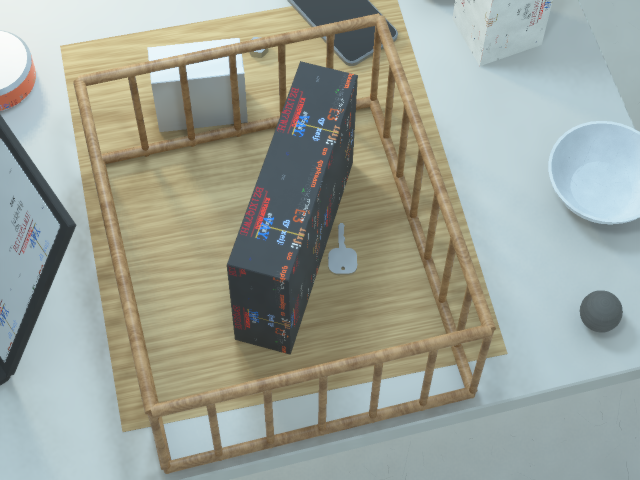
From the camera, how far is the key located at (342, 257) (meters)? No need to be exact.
1.3 m
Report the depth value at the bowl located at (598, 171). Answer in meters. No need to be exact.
1.4 m
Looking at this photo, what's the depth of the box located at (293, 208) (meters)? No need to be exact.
1.2 m
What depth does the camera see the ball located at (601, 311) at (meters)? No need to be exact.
1.3 m
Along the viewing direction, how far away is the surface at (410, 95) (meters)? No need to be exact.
1.2 m
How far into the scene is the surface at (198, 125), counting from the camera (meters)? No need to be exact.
1.4 m
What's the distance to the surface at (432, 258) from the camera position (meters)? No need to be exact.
1.3 m
